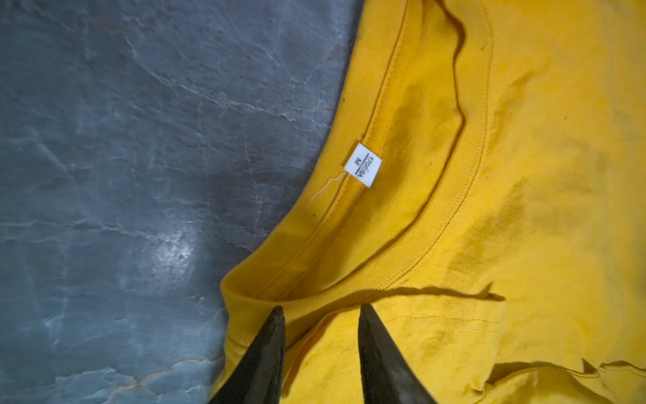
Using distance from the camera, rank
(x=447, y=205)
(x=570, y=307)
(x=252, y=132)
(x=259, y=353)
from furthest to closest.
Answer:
(x=570, y=307), (x=447, y=205), (x=252, y=132), (x=259, y=353)

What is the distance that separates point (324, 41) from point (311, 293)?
107 millimetres

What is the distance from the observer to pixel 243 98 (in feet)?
0.30

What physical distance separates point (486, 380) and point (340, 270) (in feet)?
0.50

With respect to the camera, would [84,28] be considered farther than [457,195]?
No

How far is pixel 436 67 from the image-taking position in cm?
11.1

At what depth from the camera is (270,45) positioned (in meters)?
0.09

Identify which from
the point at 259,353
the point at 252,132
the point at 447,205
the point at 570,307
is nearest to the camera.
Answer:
the point at 259,353

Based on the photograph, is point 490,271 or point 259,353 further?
point 490,271

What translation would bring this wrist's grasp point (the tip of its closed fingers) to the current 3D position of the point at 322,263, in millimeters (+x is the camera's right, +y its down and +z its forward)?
(0, -18, 16)

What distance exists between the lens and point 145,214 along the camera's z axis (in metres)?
0.09

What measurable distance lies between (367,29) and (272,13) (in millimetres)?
40

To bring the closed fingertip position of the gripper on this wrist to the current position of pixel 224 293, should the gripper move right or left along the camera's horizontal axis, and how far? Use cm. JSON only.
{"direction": "left", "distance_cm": 4.3}

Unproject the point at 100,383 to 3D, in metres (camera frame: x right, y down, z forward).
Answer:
(-0.093, 0.075, 0.095)

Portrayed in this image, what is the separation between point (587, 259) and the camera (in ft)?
0.60

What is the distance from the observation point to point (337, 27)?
97mm

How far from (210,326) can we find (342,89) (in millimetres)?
118

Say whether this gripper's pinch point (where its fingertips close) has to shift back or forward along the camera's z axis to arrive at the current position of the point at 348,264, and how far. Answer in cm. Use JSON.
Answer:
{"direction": "forward", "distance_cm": 1.8}

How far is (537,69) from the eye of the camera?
0.13 m

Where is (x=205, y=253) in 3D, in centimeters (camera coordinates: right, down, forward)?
(-5.0, 2.4, 9.8)

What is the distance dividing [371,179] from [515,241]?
11.1cm

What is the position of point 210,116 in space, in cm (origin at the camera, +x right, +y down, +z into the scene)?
(-4.4, -2.8, 8.9)

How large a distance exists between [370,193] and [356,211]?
1.1 cm

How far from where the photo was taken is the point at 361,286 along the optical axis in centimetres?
11.9

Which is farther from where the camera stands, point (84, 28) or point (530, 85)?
point (530, 85)

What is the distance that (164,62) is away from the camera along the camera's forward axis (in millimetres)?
81

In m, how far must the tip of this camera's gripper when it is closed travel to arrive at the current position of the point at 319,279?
0.02
